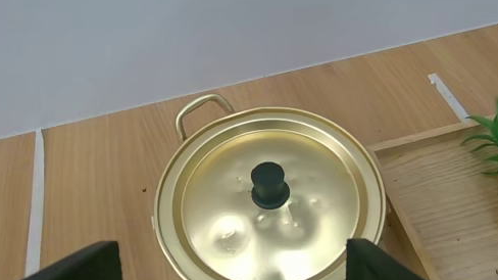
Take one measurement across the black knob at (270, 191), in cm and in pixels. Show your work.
Real span ≈ 3.5 cm
Edge pixels: (270, 161), (270, 210)
Apparent span = 210 − 161 = 49 px
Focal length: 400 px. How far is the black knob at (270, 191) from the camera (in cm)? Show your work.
Depth = focal length × real span / apparent span = 400 × 3.5 / 49 = 28.6 cm
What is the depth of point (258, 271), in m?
0.268
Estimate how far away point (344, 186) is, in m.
0.303
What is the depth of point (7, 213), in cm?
38.6
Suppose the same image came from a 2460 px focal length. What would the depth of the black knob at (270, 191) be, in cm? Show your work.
Depth = focal length × real span / apparent span = 2460 × 3.5 / 49 = 175.7 cm
